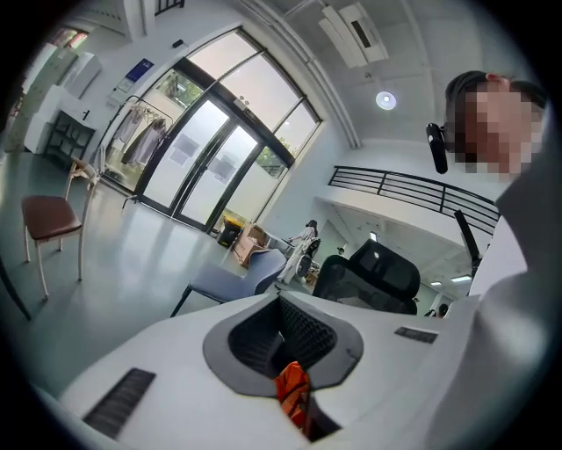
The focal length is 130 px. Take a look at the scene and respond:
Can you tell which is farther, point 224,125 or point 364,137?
point 364,137

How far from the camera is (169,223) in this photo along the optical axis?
6.683 ft

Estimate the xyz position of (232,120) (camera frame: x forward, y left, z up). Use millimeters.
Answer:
(2267, 1034, 2241)

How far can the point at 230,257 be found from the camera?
244.9 centimetres

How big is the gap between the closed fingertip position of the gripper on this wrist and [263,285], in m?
0.775

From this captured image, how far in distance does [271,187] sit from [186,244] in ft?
7.840

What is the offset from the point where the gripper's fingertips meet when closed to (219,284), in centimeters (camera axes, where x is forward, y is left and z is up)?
(80.6, 47.6, -38.3)

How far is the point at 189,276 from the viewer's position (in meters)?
1.317

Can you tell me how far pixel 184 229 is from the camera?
7.370ft

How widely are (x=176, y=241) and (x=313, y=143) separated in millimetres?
3936

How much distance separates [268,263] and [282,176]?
2.936 m

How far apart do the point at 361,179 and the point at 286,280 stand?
3.402m

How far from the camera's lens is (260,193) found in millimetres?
3268

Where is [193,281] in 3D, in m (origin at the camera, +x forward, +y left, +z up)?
(0.792, 0.612, -0.381)

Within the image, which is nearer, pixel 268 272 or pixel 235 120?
pixel 268 272

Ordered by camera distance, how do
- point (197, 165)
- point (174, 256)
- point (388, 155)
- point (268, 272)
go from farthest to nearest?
point (388, 155)
point (197, 165)
point (174, 256)
point (268, 272)

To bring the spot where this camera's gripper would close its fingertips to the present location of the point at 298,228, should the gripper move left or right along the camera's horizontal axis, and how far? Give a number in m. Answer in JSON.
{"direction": "right", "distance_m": 0.485}

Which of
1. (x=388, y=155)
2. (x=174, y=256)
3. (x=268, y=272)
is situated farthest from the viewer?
(x=388, y=155)

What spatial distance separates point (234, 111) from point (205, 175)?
1.500 metres

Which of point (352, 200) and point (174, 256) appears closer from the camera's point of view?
point (174, 256)

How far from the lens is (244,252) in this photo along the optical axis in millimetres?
2518

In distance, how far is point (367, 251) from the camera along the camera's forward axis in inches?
22.05

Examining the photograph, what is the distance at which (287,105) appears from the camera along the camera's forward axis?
9.133ft

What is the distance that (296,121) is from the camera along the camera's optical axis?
312.0 cm

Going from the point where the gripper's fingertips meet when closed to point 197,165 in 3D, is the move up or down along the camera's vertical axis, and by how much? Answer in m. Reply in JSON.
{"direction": "up", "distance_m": 1.263}

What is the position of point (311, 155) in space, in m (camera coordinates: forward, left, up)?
(3.406, -0.835, 2.019)

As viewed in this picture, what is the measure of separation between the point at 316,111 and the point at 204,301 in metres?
5.139
